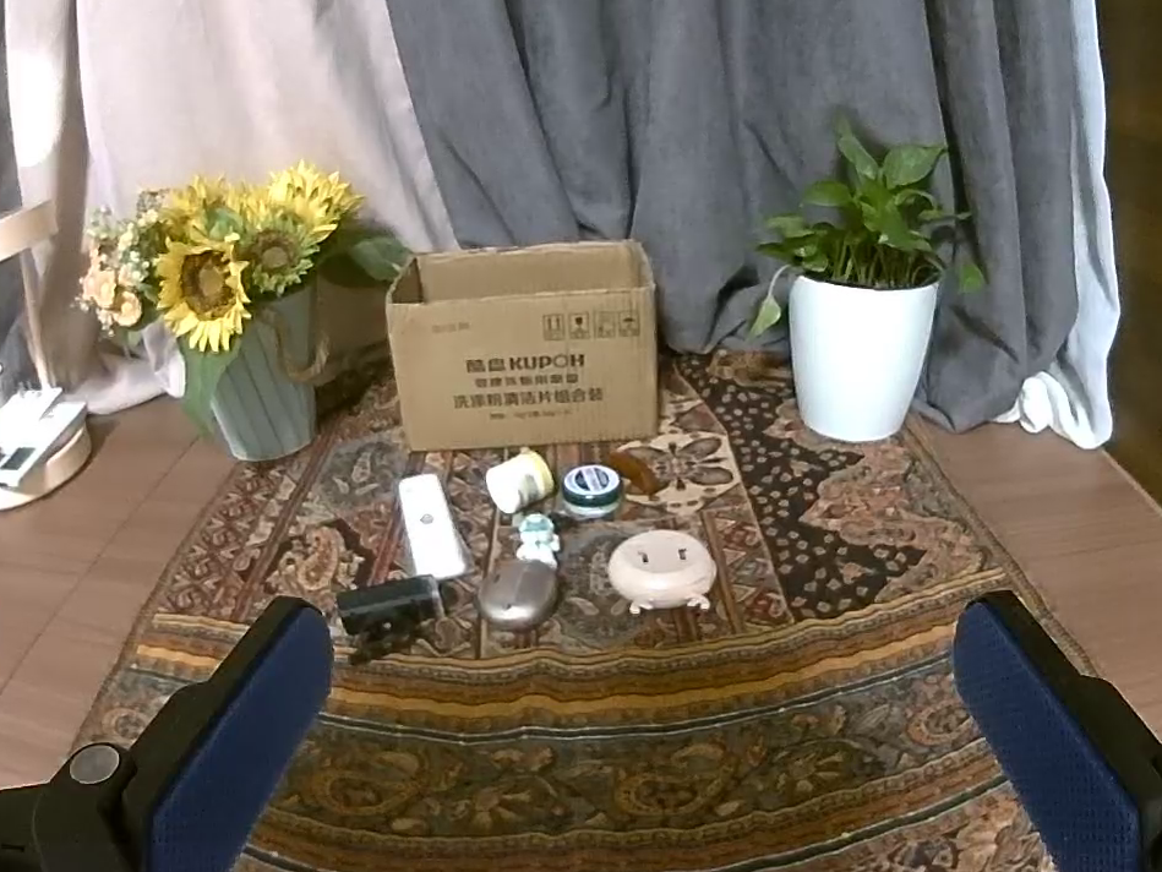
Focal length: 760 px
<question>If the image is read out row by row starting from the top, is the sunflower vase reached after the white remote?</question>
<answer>no</answer>
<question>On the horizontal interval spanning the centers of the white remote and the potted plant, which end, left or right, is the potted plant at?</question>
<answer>right</answer>
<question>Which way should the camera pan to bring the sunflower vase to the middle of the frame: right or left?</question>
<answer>left</answer>
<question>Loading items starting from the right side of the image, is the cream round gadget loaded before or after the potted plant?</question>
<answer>after</answer>
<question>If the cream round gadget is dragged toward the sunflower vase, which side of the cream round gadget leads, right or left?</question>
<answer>left</answer>
